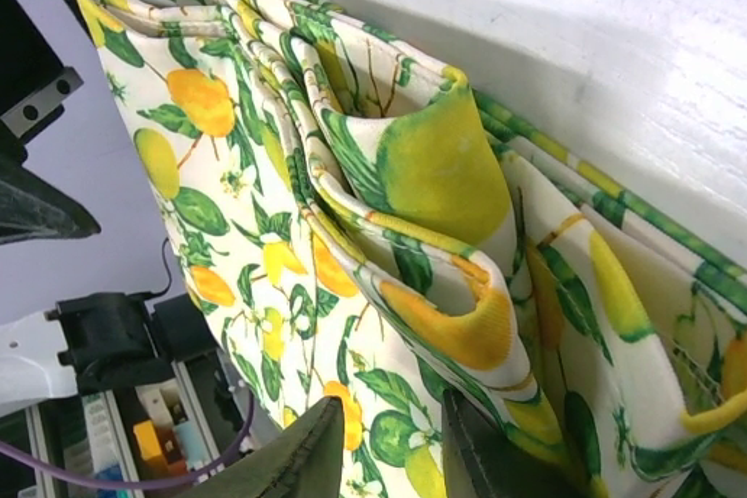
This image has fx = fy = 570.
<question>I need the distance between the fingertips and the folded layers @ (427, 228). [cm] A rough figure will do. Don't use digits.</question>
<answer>six centimetres</answer>
